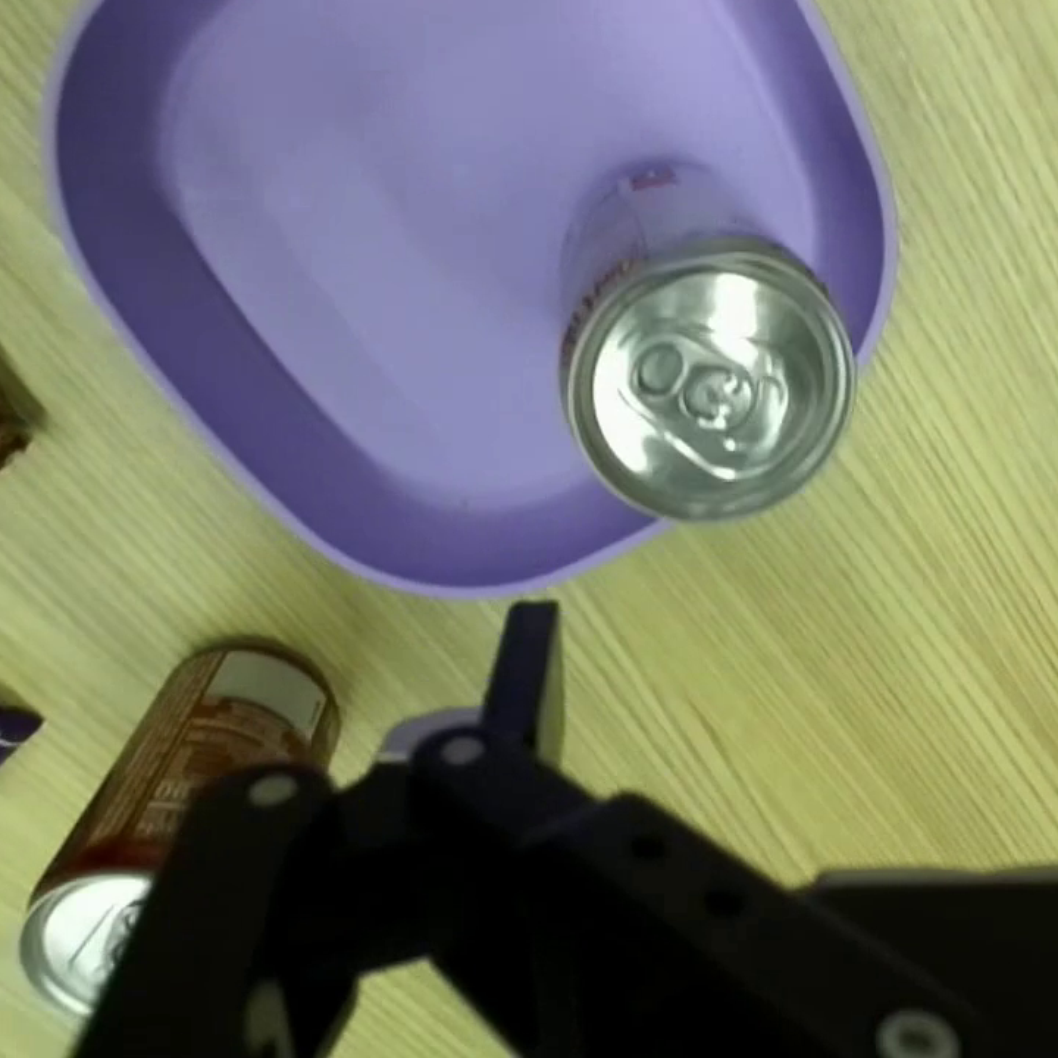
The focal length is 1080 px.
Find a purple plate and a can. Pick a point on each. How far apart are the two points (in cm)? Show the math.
Purple plate: pixel (329, 159), depth ≈ 28.0 cm
Can: pixel (246, 710), depth ≈ 30.7 cm
Gap in the image plane ≈ 15.1 cm
Depth gap = 30.7 - 28.0 = 2.7 cm
Straight-line distance = sqrt(gap in the image plane^2 + depth gap^2) = sqrt(15.1^2 + 2.7^2) = 15.3 cm
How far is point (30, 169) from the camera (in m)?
0.280
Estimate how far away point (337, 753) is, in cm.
36.4
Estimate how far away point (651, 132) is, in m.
0.281
